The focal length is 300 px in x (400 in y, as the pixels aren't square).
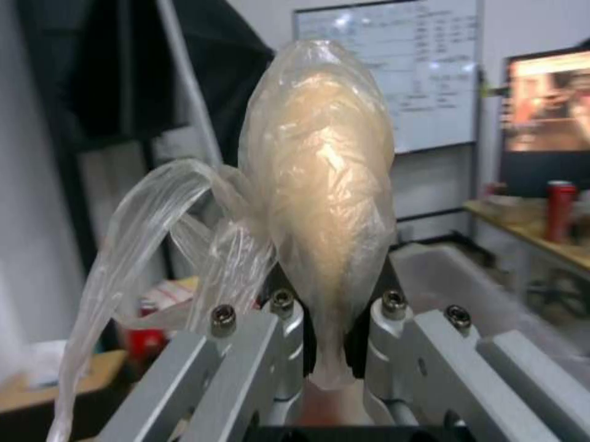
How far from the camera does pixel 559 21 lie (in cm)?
231.1

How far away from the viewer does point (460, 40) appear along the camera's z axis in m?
2.241

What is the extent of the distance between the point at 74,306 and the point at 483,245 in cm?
288.4

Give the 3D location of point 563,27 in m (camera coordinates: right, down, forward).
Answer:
(2.103, -1.143, 2.322)

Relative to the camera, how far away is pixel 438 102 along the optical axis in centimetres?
234.0

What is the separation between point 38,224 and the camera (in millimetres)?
708

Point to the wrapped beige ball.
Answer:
[325, 185]

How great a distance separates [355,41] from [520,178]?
4.851ft

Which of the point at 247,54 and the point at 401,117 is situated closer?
the point at 247,54

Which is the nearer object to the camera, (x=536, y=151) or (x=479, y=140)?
(x=536, y=151)

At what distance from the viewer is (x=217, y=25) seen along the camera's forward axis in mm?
1082

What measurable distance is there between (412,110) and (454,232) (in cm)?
103.9

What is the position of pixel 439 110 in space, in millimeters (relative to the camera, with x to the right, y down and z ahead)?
(1141, -662, 2359)

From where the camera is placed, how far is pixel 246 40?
1.151m

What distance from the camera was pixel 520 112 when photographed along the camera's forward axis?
1012 millimetres

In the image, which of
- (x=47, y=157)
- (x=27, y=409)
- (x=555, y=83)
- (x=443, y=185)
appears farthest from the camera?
(x=443, y=185)

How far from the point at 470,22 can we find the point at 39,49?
2.588 metres

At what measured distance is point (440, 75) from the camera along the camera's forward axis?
7.513 ft
